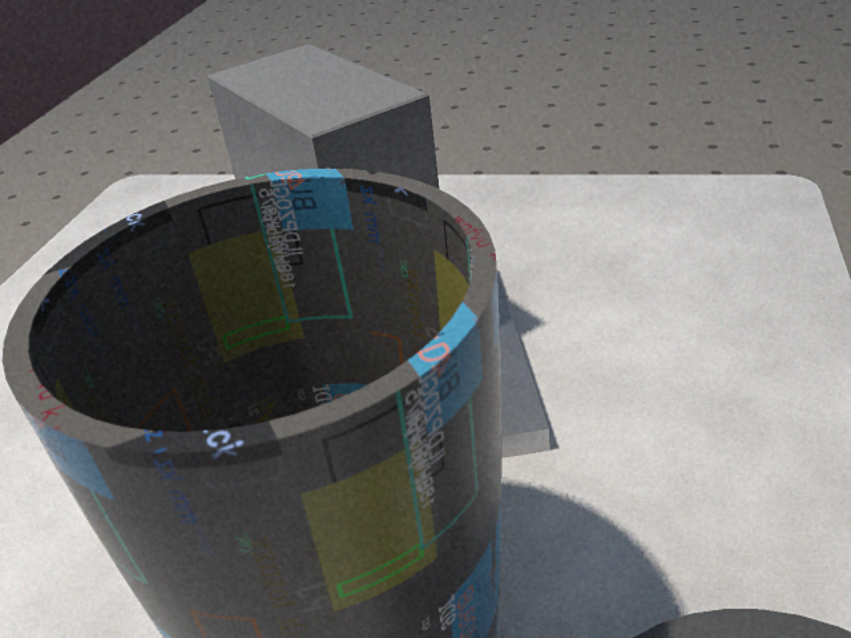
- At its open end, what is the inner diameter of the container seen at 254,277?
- 9.4cm
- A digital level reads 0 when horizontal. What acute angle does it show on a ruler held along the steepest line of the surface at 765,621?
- 0 deg
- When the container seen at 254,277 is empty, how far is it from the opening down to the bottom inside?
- 12.4cm
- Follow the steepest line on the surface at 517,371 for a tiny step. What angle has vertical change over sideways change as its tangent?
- 0 deg
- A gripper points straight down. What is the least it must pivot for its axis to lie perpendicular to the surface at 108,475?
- 89 deg
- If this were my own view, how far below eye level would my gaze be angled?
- 36 deg
